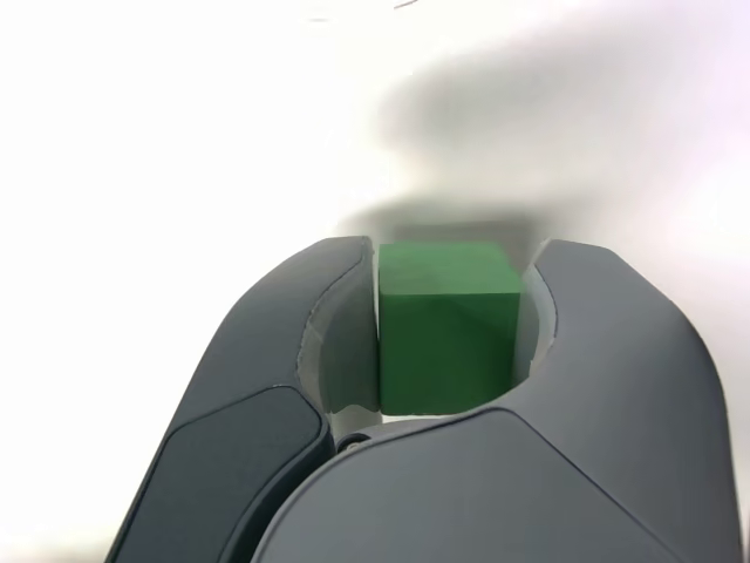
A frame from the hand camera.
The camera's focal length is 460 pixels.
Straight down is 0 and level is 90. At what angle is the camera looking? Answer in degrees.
25
